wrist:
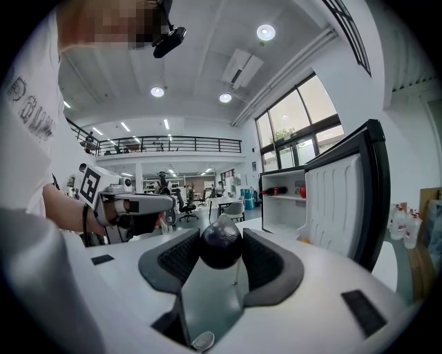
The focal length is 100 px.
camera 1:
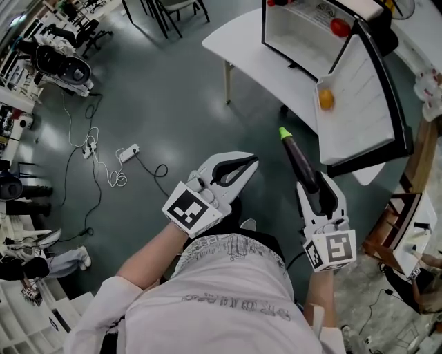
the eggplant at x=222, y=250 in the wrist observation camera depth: 0.09m
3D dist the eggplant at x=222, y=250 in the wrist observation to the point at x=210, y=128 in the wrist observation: 5.66m
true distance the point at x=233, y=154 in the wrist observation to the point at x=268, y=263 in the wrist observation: 5.39m
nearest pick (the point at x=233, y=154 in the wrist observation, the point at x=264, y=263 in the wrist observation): the point at x=264, y=263 in the wrist observation
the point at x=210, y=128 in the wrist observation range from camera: 5.10m
